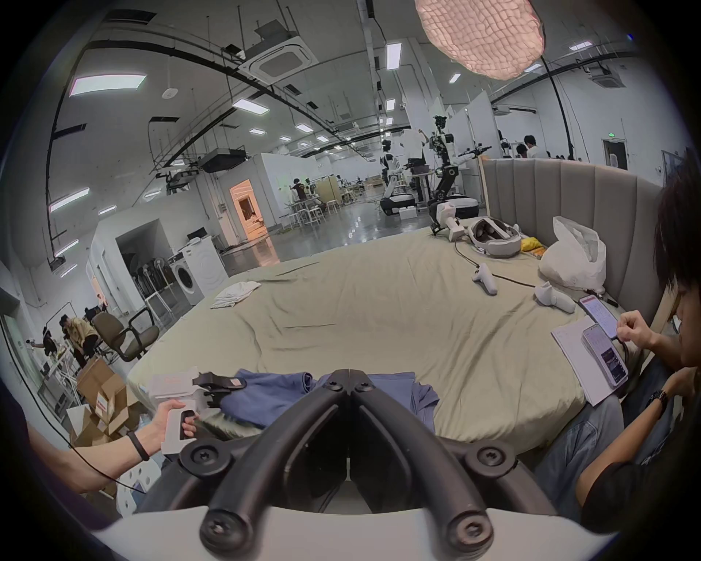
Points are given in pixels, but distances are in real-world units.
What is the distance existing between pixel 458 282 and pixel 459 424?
1.474 ft

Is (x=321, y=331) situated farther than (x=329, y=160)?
No

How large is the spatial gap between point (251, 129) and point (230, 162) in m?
2.104

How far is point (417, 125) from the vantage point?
469.6 cm

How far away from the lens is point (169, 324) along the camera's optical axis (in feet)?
7.546

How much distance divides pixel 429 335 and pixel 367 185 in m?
7.844

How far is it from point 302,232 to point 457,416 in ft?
18.239

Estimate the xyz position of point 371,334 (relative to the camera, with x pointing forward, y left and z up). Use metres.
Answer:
(0.522, -0.053, -0.139)

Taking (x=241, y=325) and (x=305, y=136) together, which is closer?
(x=241, y=325)

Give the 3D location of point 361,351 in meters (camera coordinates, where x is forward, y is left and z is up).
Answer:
(0.478, -0.025, -0.169)

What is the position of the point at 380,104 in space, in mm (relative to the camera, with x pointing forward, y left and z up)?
(6258, -1202, 7017)

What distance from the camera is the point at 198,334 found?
0.770 m

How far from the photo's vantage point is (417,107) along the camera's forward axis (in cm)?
441.0

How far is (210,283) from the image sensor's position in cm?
254.2

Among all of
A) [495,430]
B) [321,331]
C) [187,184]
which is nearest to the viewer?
[495,430]

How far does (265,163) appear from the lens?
6288mm

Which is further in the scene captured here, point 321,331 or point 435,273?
point 435,273

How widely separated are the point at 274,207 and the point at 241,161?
2.323 meters

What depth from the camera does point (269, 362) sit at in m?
0.515

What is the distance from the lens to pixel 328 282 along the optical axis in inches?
34.46

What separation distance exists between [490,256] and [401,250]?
0.426 meters

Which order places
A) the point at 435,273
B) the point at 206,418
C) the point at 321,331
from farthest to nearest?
the point at 435,273, the point at 321,331, the point at 206,418

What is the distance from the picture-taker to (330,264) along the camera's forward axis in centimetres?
106.3
